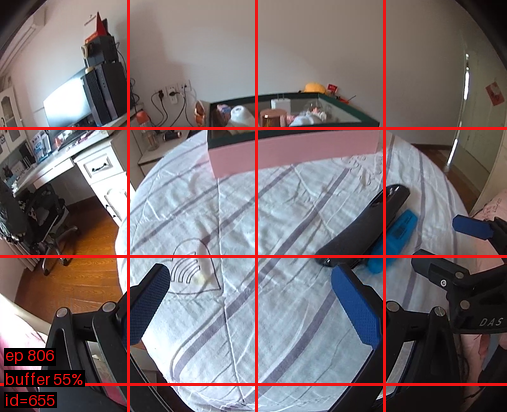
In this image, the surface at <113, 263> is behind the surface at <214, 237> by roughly 33 inches.
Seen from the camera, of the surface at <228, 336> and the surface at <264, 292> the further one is the surface at <264, 292>.
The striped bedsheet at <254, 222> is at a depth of 8 inches.
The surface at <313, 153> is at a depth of 11 inches.
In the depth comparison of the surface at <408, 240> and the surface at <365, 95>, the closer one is the surface at <408, 240>.
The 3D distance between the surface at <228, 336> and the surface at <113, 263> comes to 51 inches.
